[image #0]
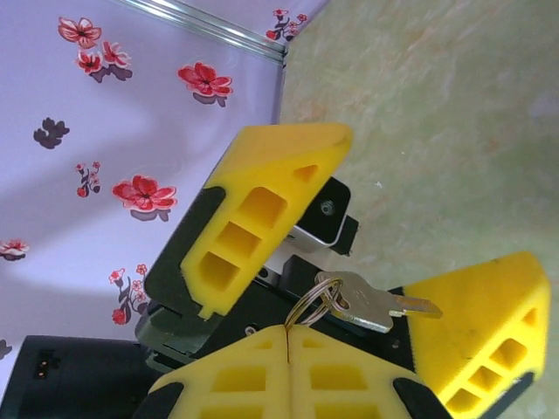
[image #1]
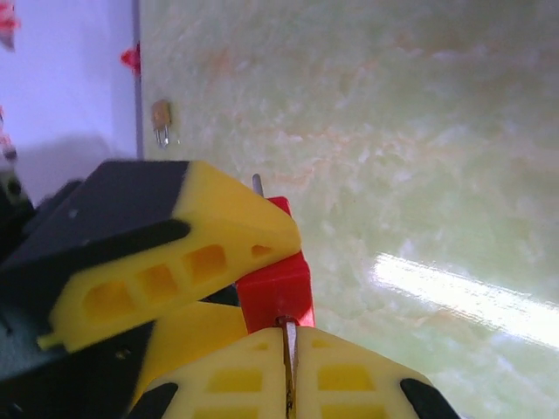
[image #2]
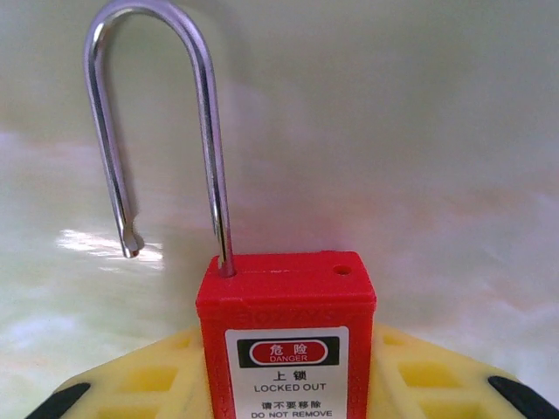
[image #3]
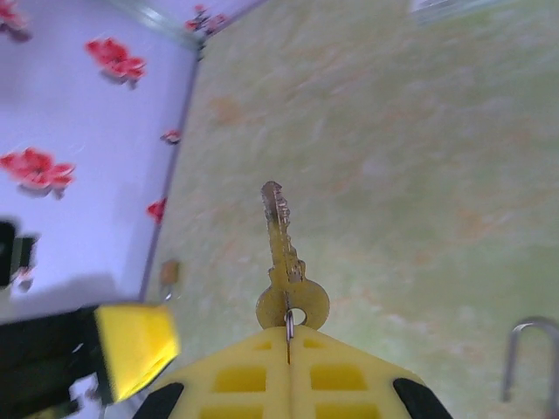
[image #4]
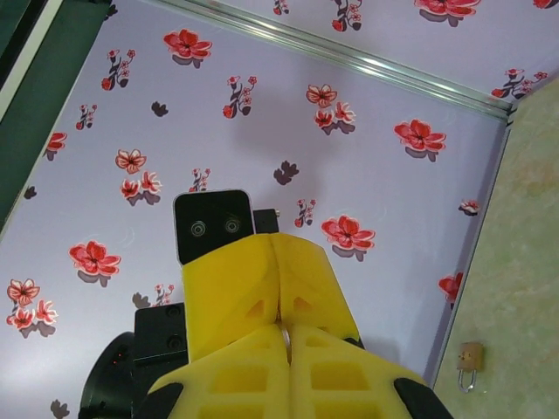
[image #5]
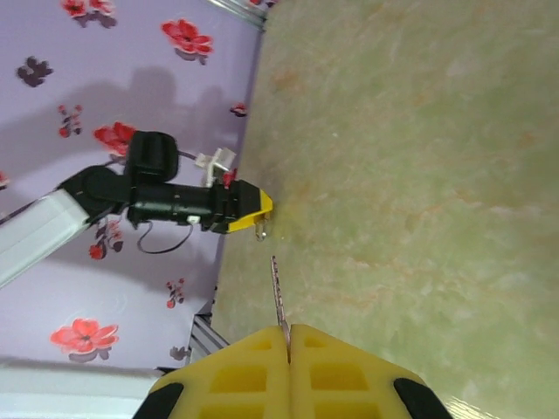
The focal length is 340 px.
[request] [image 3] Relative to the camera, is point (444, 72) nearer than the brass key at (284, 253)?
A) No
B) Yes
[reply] A
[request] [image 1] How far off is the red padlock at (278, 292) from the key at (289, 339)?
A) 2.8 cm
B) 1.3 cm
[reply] B
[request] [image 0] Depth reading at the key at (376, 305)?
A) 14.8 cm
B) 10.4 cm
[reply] A
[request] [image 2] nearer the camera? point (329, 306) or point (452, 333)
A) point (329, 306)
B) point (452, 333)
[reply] A
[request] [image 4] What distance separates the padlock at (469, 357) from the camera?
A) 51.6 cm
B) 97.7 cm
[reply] A
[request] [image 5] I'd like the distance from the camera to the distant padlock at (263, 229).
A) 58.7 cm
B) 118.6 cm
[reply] A
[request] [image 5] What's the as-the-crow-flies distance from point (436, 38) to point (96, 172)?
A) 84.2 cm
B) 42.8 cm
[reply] B
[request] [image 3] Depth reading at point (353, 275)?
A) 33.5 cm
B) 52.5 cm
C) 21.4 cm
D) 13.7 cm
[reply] A
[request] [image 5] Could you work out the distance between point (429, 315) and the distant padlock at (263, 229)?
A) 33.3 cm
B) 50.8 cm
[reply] A
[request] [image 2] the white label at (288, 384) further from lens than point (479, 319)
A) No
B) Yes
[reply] A
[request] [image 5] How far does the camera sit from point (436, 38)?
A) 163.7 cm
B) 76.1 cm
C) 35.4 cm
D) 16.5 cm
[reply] C
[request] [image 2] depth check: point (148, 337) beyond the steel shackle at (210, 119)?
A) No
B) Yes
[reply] B
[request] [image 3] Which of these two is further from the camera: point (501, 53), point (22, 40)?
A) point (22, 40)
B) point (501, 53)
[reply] A
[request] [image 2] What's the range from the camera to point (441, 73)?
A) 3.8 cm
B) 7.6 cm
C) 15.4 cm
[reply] B
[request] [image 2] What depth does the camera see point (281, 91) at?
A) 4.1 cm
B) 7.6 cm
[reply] B
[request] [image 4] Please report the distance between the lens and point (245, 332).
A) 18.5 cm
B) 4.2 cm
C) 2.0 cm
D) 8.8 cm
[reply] D
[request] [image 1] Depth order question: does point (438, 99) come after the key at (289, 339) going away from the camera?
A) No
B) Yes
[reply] B
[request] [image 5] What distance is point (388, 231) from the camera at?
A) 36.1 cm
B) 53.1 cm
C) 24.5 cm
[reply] A
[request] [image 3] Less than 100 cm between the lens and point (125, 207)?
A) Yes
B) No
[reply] A
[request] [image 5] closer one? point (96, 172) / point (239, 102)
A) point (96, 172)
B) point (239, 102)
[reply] A
